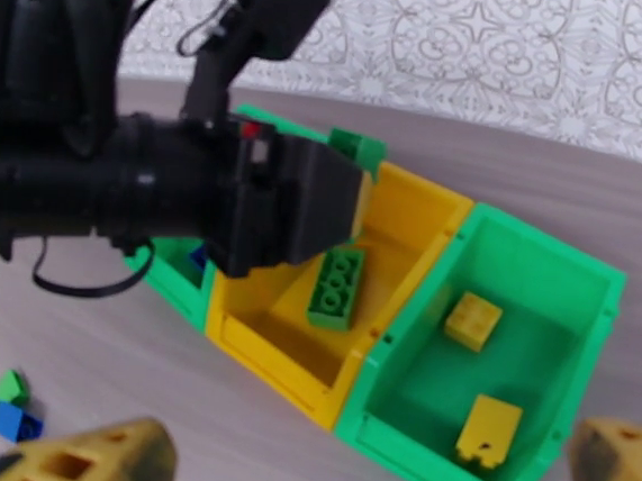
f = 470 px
(1) Considering only straight-line distance, is the green lego at pixel (329, 310) within 11 centimeters of the gripper's fingertips? (yes/no)
Solution: No.
(2) Without touching the camera, which way should the yellow lego at pixel (491, 424) be moved sideways so that it's centred horizontally in the frame?
Solution: left
(3) If I jog the gripper right, will it be heading away from the green bin at pixel (419, 381)? (yes/no)
Solution: No.
(4) Relative to the gripper, is the yellow bin at pixel (395, 223) on the right or the left in this photo?
Solution: right
(5) To get the yellow lego at pixel (491, 424) onto the green lego at pixel (329, 310), is the required image direction down or up?
Solution: up
(6) To be placed on the green bin at pixel (419, 381), does the yellow bin at pixel (395, 223) have to go down or up in the frame?
Solution: down
